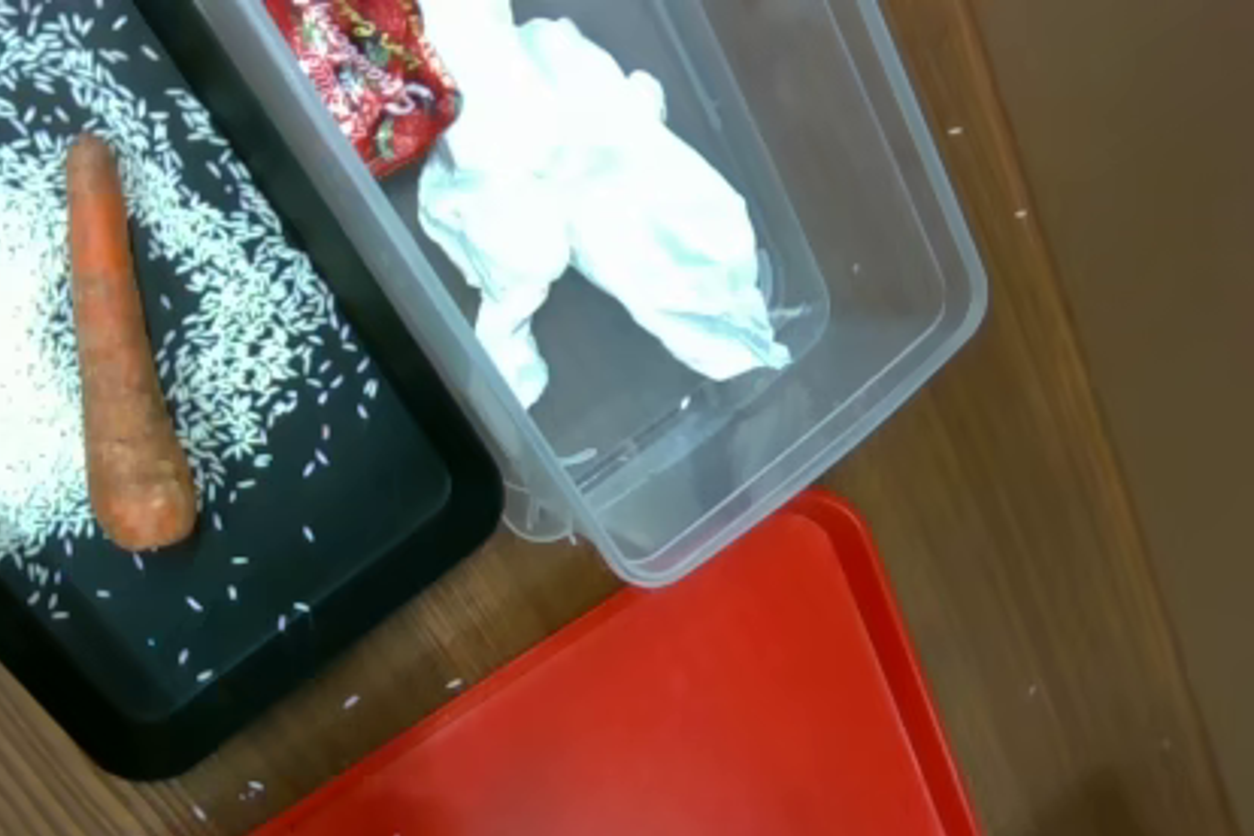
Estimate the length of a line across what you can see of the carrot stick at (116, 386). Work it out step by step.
Physical size ≈ 12.8 cm
Endpoints: (67, 186), (156, 548)
Apparent size = sqrt((156 - 67)^2 + (548 - 186)^2) = 373 px
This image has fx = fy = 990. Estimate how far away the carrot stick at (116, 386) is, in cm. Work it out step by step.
Depth = focal length * physical size / apparent size = 990 * 12.8 / 373 = 34.0 cm
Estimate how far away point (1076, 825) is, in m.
0.60
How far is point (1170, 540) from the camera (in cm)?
55.7
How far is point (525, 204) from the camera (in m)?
0.37
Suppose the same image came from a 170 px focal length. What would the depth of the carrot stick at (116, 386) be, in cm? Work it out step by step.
Depth = focal length * physical size / apparent size = 170 * 12.8 / 373 = 5.8 cm
